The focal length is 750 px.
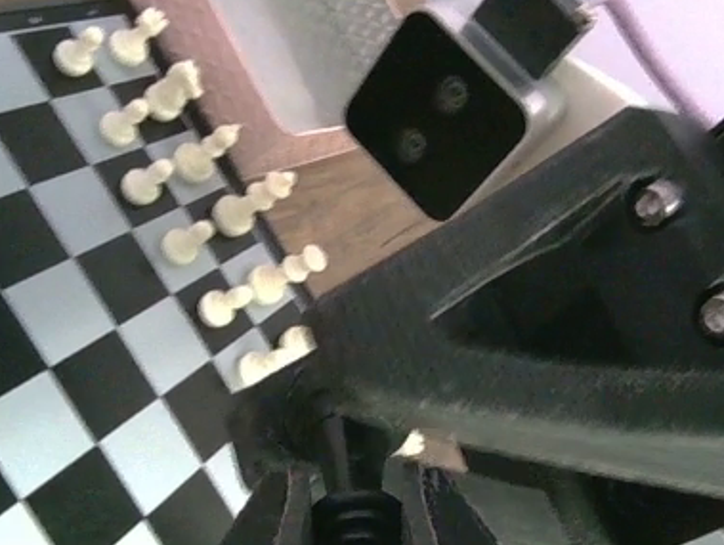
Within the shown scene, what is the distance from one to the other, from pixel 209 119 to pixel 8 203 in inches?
4.80

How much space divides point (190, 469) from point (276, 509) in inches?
8.70

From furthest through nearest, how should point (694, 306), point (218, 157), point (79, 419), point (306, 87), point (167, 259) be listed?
point (306, 87) > point (218, 157) > point (167, 259) > point (79, 419) > point (694, 306)

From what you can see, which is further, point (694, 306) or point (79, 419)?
point (79, 419)

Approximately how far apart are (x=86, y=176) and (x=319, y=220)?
0.154 meters

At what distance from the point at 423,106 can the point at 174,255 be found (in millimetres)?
168

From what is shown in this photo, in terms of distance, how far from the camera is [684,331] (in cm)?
11.8

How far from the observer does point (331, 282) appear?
0.416m

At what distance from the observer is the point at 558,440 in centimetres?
9.9

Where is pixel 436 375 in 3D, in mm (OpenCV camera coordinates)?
(9, 13, 94)

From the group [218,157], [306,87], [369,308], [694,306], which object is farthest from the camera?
[306,87]

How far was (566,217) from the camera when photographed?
0.116 meters

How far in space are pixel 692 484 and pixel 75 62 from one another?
291mm

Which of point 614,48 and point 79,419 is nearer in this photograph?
point 79,419

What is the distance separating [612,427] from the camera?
99mm

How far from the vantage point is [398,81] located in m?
0.182

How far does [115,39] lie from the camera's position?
33.6 centimetres

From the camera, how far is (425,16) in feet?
0.565

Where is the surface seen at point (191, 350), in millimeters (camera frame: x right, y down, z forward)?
(-70, 32, 310)

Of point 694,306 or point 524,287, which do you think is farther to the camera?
point 524,287

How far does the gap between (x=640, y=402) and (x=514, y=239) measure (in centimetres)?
2.8

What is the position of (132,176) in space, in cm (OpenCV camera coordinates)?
(-9.7, -4.0, 31.3)

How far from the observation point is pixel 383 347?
0.307ft
